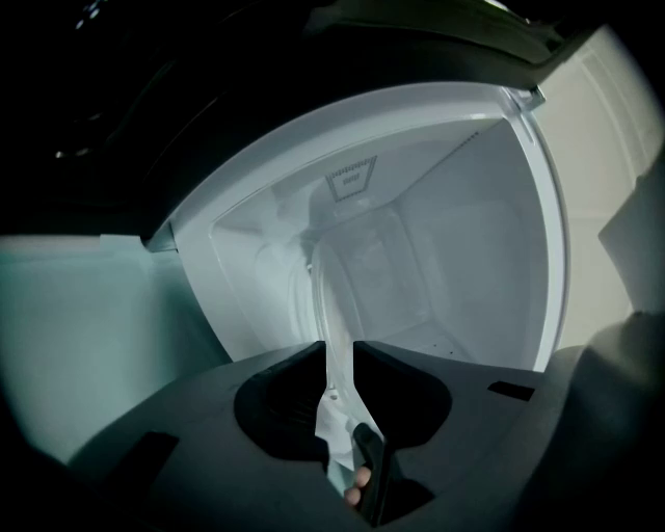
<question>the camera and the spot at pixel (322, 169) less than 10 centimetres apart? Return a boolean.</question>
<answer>true</answer>
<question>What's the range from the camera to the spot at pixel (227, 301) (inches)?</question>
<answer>I'd estimate 2.8 inches.</answer>
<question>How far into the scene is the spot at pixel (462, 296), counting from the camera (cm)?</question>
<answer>Approximately 20.3 centimetres.</answer>
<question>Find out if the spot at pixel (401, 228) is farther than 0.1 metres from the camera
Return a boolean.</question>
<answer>true</answer>
